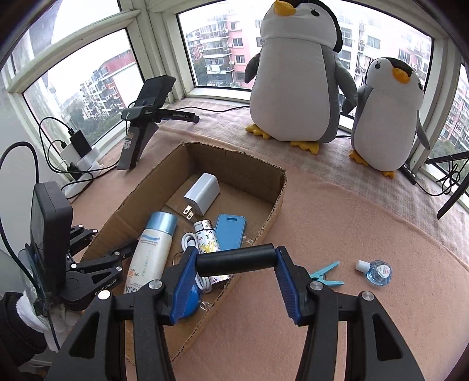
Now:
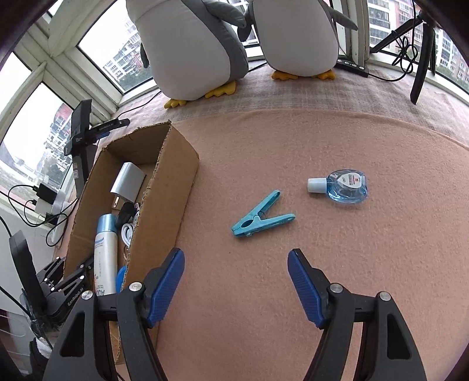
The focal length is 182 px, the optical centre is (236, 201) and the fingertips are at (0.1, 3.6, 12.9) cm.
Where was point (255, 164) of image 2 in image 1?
[325, 233]
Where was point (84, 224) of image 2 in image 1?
[131, 209]
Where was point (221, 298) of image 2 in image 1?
[270, 329]
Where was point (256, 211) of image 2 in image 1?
[322, 272]
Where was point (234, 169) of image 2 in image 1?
[308, 229]
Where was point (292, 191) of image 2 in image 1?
[345, 264]
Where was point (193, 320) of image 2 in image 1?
[235, 342]
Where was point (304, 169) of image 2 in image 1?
[356, 251]
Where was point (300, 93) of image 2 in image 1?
[367, 182]
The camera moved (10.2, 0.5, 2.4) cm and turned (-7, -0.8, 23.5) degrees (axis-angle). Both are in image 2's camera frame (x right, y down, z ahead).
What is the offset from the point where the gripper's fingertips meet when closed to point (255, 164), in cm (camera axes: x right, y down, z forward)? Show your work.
Match in image 1: (325, 233)
Lens distortion: too large to triangulate
Estimated depth ~ 19.2 cm
Right of the camera = (x - centre x) * depth / focal length = (255 - 236) * 19.2 / 182 = 2.0 cm
Down from the camera = (y - centre y) * depth / focal length = (164 - 201) * 19.2 / 182 = -3.9 cm
From the fingertips = (right, down, depth) - fingertips = (2.0, -3.9, 19.2) - (0.1, 3.6, 12.9) = (1.9, -7.5, 6.3) cm
Between the fingers? no
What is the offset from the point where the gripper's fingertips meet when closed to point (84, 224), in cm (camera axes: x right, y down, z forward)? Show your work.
Match in image 1: (131, 209)
Lens distortion: too large to triangulate
Estimated depth ~ 20.3 cm
Right of the camera ~ -23.3 cm
Down from the camera ~ 3.5 cm
From the fingertips = (right, down, depth) - fingertips = (-23.3, 3.5, 20.3) - (0.1, 3.6, 12.9) = (-23.4, -0.1, 7.4) cm
Between the fingers? no
